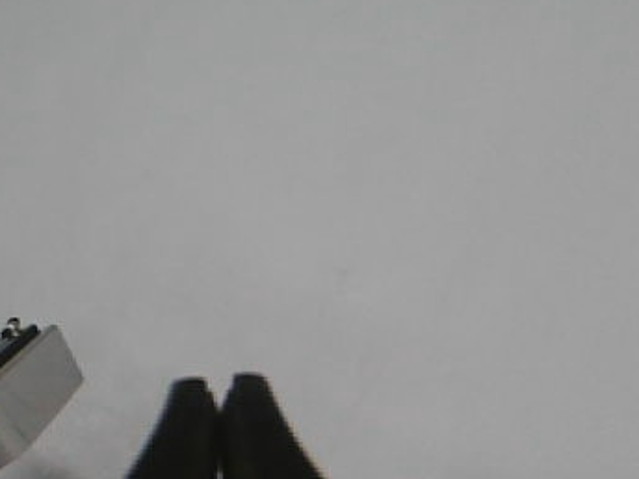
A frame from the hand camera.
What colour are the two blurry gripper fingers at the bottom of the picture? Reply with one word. Black
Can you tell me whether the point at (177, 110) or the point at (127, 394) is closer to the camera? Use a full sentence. Of the two, the point at (177, 110) and the point at (127, 394), the one nearest the camera is the point at (127, 394).
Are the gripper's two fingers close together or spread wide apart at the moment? The two fingers are close together, with only a narrow gap between their tips.
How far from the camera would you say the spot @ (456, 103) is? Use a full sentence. The estimated depth of the spot @ (456, 103) from the camera is 38.5 centimetres.
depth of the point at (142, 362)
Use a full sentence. Along the camera's viewing axis, the point at (142, 362) is 40.3 centimetres out.
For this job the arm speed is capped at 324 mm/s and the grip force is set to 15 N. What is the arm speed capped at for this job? 324 mm/s
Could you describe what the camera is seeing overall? Most of the view is a plain, pale grey surface with very little on it. At the left edge, part of a light grey, boxy object with a dark top and a small shiny metal piece is visible. Two dark, out-of-focus gripper fingers poke in from the bottom.
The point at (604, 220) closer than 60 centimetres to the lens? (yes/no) Yes
